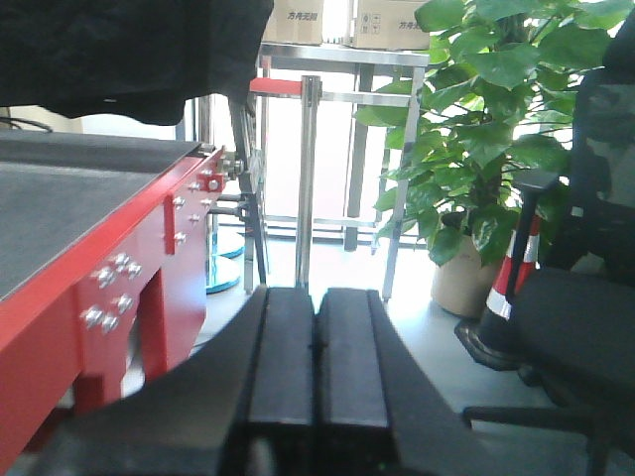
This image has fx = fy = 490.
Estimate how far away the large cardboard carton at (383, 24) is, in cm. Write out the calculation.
Actual size: about 20.4 cm
Endpoints: (354, 24), (417, 24)
Size in pixels = 417 - 354 = 63 px
Depth = focal length * actual size / size in pixels = 490 * 20.4 / 63 = 158.7 cm
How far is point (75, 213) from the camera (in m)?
0.54
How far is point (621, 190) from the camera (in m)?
1.20
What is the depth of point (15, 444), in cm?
33.5
